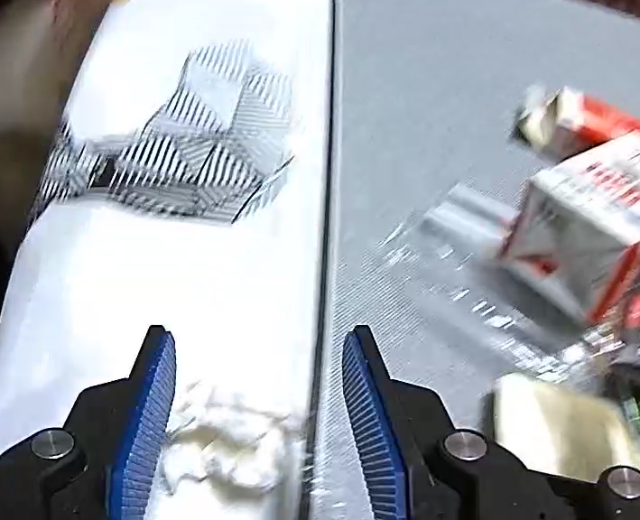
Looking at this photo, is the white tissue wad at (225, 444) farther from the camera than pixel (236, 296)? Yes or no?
no
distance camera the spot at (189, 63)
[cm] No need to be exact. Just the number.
27
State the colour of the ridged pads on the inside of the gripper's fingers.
The ridged pads are blue.
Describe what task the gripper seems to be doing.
It seems to be getting ready to pick up a crumpled white wad that lies between its open fingers.
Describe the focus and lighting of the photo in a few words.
Brightly lit, somewhat blurry, with washed-out whites.
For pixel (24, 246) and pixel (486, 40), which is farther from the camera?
pixel (486, 40)
